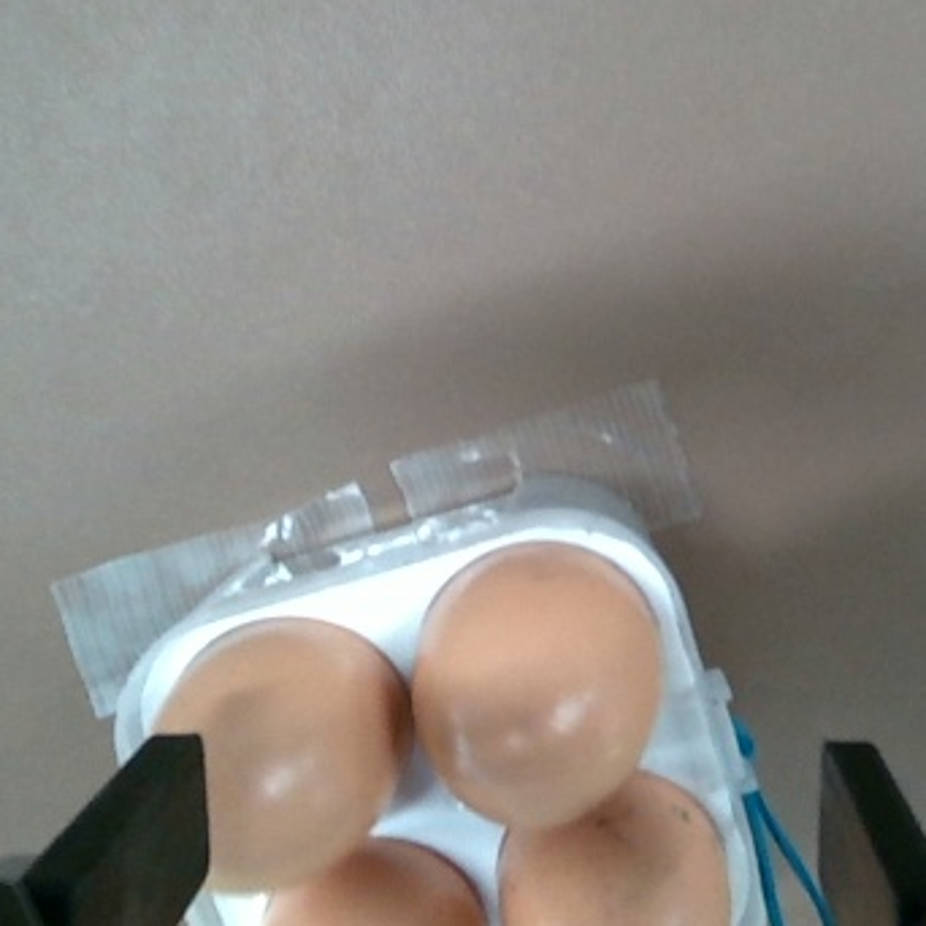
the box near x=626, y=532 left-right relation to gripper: Right.
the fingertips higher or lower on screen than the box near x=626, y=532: Lower.
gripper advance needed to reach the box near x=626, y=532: 25 mm.
